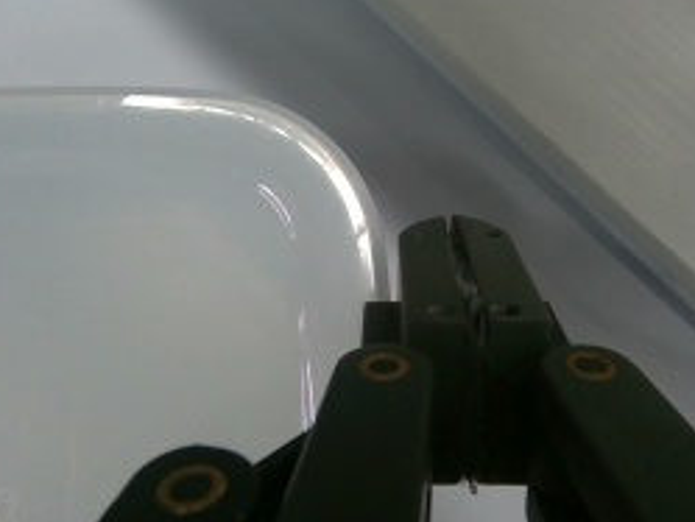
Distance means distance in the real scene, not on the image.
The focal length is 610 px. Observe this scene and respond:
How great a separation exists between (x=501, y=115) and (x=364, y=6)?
52 mm

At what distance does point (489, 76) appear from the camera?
155 millimetres

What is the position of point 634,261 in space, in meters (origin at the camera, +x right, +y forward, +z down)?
(0.079, 0.161, 0.000)

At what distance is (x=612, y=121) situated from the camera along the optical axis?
0.15 meters

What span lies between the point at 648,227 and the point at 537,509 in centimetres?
9.9

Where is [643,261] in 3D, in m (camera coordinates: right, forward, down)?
(0.080, 0.157, 0.000)

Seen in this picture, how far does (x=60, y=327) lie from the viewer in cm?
15.1

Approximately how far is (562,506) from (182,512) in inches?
1.68

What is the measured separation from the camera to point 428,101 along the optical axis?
16.8cm

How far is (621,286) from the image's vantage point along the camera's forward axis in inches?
6.28

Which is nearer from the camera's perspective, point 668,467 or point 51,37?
point 668,467

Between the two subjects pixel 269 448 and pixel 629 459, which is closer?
pixel 629 459

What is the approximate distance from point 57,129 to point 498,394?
13.8cm

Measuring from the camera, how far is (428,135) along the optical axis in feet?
0.55

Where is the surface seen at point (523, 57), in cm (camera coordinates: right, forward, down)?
(4.7, 15.6, -5.4)

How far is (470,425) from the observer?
7.9 centimetres

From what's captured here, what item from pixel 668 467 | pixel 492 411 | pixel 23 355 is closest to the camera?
pixel 668 467

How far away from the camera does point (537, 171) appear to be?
16.5cm

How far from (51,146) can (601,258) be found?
149 mm

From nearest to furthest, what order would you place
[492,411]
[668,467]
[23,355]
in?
[668,467]
[492,411]
[23,355]

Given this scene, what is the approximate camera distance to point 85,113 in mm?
165

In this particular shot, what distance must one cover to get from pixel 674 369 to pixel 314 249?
10.1cm
